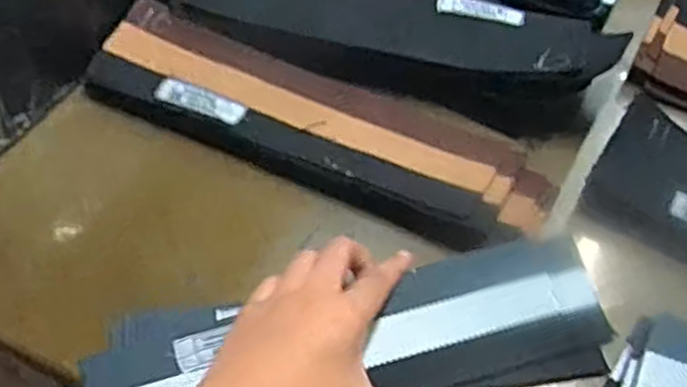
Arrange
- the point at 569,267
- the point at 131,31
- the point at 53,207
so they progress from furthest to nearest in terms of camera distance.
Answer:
the point at 131,31 → the point at 53,207 → the point at 569,267

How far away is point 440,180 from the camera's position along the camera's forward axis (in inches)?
18.87

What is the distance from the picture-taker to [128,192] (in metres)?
0.51

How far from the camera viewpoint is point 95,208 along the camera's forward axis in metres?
0.50

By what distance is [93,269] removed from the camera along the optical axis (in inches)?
18.76

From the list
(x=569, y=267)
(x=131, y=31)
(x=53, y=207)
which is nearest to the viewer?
(x=569, y=267)

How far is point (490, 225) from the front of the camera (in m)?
0.46

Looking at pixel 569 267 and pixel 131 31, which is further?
pixel 131 31

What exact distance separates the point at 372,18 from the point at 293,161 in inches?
5.32

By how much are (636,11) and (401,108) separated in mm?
220

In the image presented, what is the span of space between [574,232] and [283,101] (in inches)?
8.67

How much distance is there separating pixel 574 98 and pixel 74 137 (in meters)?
0.34

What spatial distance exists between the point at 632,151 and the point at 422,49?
16.9 centimetres

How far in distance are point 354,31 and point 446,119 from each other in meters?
0.10

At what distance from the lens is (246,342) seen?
36.5 centimetres

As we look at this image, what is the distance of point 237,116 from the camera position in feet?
1.70

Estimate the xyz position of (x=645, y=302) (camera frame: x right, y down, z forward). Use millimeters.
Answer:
(195, 70, 439)

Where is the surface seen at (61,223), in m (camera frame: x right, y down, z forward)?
(-0.177, 0.021, 0.496)

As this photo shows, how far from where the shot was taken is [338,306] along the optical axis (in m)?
0.38

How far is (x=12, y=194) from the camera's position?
511mm

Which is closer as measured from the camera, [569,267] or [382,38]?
[569,267]

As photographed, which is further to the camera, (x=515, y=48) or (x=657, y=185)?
(x=515, y=48)

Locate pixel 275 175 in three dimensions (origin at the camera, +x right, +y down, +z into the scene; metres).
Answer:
(-0.044, -0.011, 0.506)
